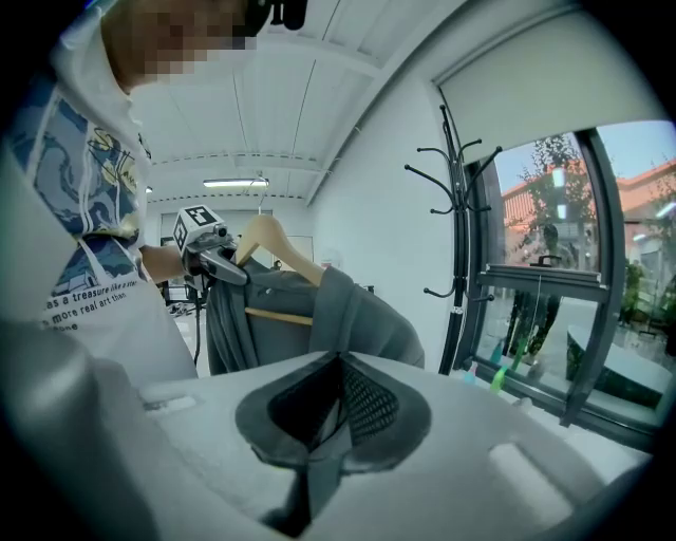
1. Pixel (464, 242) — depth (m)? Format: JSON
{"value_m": 0.47}
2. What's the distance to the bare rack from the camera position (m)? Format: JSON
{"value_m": 0.46}
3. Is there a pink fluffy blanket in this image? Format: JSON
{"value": false}
